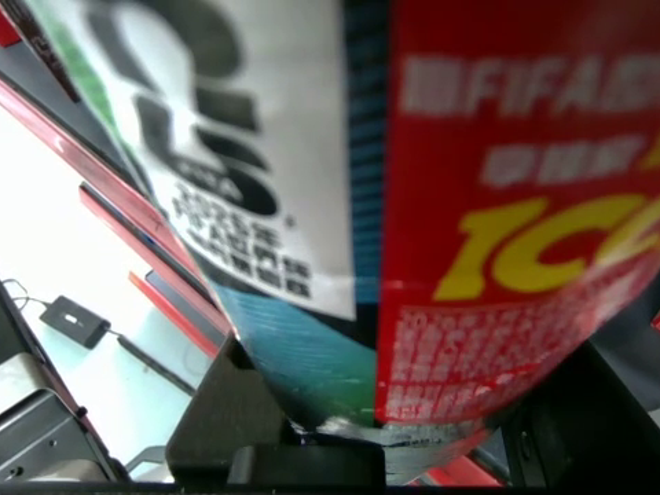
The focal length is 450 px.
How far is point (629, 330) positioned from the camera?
0.273 meters

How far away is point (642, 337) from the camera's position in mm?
268

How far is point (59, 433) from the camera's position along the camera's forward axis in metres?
0.385

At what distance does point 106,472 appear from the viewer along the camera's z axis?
1.213 feet

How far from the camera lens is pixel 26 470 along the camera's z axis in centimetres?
37.0

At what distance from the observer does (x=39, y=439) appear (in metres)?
0.381

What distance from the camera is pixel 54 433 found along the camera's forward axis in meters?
0.384

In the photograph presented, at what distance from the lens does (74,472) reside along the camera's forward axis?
361 millimetres

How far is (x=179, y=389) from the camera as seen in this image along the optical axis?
4.304 ft
